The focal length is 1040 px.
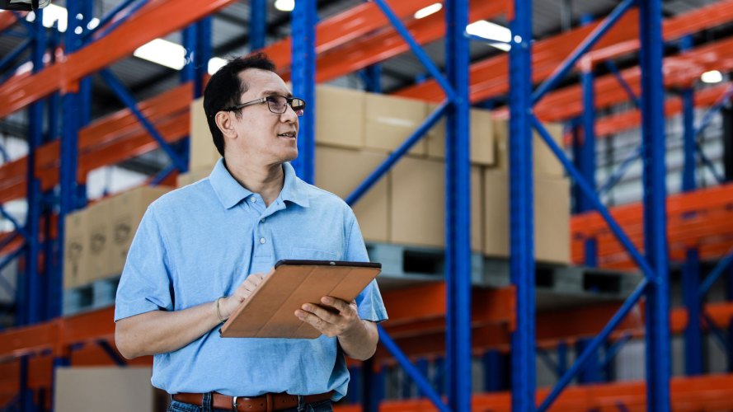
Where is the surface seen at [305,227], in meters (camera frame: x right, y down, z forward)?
(-0.16, 0.06, 2.75)

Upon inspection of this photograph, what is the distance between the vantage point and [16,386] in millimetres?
13703

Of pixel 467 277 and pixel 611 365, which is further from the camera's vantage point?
pixel 611 365

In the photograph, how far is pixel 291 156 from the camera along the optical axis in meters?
2.75

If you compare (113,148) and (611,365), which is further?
(611,365)

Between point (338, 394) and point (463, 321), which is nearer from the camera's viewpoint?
point (338, 394)

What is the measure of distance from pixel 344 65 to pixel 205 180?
7238 millimetres

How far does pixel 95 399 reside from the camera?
24.5 ft

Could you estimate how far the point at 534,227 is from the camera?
748 centimetres

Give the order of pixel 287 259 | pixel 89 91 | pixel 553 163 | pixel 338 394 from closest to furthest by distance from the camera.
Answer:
pixel 287 259 → pixel 338 394 → pixel 553 163 → pixel 89 91

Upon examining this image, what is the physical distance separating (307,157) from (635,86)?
30.3 feet

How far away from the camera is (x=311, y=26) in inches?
225

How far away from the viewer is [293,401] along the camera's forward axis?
103 inches

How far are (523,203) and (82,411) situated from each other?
11.2ft

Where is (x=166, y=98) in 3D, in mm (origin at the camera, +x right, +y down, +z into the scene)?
(-2038, -1099, 10594)

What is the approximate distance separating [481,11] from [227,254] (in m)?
5.75

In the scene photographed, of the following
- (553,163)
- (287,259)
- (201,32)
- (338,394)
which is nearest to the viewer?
(287,259)

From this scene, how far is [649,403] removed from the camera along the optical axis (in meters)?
7.60

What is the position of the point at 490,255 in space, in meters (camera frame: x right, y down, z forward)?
(0.85, 0.34, 7.17)

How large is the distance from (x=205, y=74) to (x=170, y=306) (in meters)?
7.47

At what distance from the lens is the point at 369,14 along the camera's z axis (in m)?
8.24

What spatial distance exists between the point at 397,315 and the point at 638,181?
1878 cm

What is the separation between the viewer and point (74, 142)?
8969 mm
